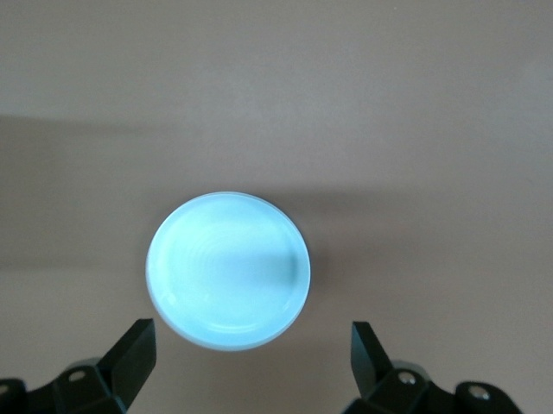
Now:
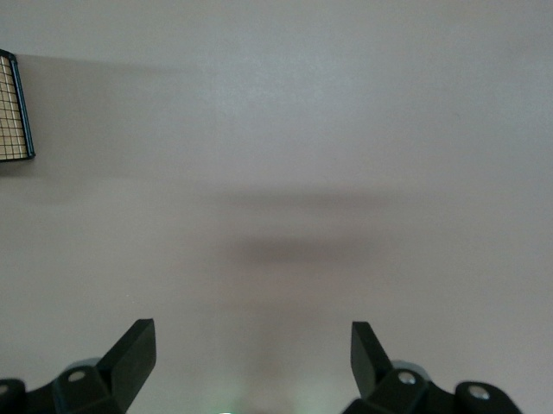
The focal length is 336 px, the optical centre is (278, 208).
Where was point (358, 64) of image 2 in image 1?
[394, 117]
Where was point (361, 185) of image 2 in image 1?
[400, 276]
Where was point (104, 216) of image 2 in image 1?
[50, 322]
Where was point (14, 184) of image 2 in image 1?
out of view
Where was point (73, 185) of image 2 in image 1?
[8, 282]
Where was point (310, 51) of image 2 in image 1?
[329, 101]
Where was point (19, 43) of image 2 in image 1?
out of view
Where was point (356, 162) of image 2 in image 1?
[393, 247]
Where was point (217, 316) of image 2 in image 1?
out of view
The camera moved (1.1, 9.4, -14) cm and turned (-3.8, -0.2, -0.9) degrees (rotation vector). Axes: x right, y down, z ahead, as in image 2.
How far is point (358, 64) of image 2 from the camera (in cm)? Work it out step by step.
Match in image 1: (394, 117)
Lens distortion: small
Without the rotation = (394, 117) rotated by (3.8, 0.2, 0.9) degrees = (399, 94)
Parallax in x = 399 - 358 = 41 px
Pixels from centre = 399 - 278 = 121 px
Depth = (focal length * move right - pixels from centre * move ahead) / parallax = (336 * 1.1 - 121 * (-14)) / 41 = (369.6 - (-1694)) / 41 = 2063.6 / 41 = 50.3 cm
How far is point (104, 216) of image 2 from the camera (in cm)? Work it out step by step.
Match in image 1: (50, 322)
Lens distortion: small
Without the rotation = (50, 322) rotated by (3.8, 0.2, 0.9) degrees = (55, 294)
Parallax in y = 294 - 216 = 78 px
Pixels from centre = 294 - 208 = 86 px
Depth = (focal length * move down - pixels from centre * move ahead) / parallax = (336 * 9.4 - 86 * (-14)) / 78 = (3158.4 - (-1204)) / 78 = 4362.4 / 78 = 55.9 cm
